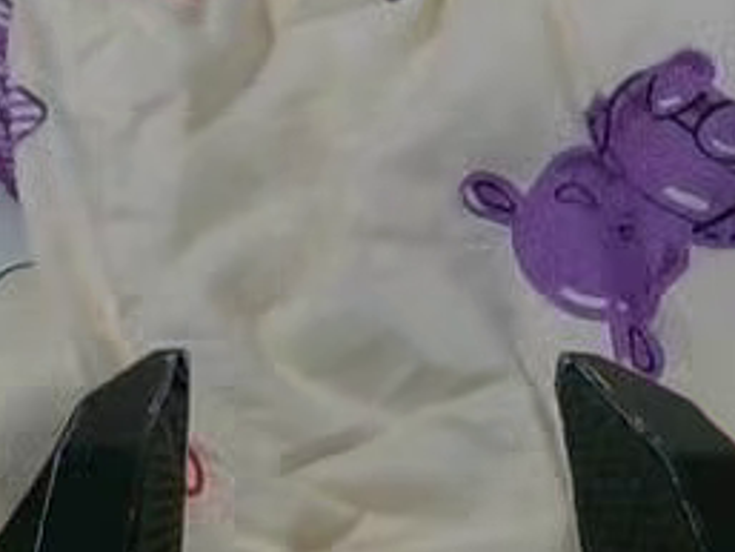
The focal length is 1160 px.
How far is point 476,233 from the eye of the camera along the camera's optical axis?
420 millimetres

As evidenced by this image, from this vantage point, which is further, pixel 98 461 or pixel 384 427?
pixel 384 427

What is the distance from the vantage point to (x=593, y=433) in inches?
4.41

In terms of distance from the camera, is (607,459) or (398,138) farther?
(398,138)

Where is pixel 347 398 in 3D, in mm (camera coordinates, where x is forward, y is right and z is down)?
(394, -8, 41)

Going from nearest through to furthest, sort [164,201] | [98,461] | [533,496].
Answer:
[98,461] < [533,496] < [164,201]

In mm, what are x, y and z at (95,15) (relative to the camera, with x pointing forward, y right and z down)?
(478, -113, -106)

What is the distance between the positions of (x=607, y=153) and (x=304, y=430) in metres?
0.147

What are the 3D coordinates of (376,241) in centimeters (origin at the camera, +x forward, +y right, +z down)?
(40.7, 0.1, -1.1)

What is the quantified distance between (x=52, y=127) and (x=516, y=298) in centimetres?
19.9

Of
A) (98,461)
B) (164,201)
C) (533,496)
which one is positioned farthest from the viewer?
(164,201)

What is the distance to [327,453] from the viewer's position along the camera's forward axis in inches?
15.33

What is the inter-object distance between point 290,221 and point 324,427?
8.1 centimetres

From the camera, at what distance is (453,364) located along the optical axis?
0.385 metres

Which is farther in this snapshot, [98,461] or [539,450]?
[539,450]

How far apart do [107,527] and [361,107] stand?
1.282ft

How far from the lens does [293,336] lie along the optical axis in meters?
0.403

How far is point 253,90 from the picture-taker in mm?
485

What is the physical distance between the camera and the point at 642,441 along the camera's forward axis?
0.321 feet

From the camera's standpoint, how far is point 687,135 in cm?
40.8

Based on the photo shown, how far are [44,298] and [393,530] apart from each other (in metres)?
0.159

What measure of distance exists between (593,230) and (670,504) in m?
0.332

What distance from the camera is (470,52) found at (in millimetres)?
454
